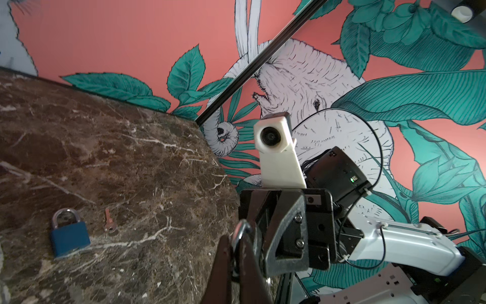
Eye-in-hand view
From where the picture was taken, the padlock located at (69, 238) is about 24.4 cm away.
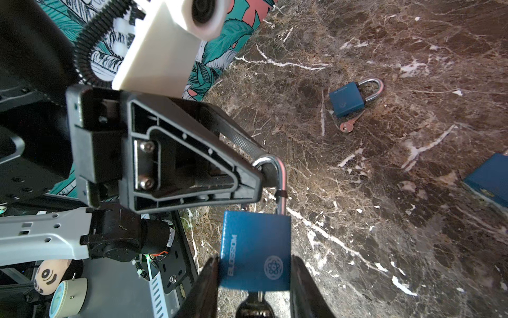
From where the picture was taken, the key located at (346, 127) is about 27.1 cm away.
